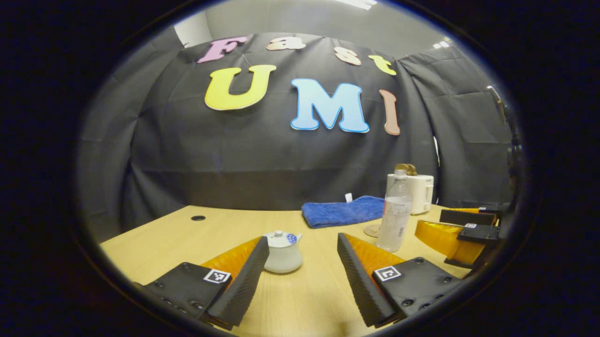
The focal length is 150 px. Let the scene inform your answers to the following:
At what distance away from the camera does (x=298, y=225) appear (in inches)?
18.88

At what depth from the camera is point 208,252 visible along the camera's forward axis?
10.03 inches

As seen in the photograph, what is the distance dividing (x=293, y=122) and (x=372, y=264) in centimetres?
64.1

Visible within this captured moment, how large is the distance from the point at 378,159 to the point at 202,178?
85.5 centimetres

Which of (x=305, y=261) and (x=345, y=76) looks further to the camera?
(x=345, y=76)

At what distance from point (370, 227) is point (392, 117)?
2.293ft

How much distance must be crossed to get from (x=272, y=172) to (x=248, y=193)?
5.90 inches

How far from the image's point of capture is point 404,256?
0.217 metres

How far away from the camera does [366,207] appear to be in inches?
21.72

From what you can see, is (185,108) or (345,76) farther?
(345,76)

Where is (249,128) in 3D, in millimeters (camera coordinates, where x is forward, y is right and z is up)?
(601, -216, 214)

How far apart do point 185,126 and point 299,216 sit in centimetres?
70.9

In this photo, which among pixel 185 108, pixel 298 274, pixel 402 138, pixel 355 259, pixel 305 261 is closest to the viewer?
pixel 355 259

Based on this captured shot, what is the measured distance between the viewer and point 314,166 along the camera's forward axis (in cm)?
64.2

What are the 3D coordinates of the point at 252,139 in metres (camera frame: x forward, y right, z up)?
(0.605, -0.198, 0.160)

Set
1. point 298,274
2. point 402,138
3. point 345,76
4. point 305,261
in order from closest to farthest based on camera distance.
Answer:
point 298,274 → point 305,261 → point 345,76 → point 402,138

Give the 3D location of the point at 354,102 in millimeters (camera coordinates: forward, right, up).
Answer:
(649, 279, 405)

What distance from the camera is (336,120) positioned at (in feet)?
2.125

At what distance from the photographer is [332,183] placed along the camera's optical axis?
2.151 feet

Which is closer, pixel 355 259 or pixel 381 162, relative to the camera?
pixel 355 259

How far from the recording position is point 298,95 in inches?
24.60

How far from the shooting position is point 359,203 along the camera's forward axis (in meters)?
0.604

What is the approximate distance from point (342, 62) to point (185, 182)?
1161 millimetres
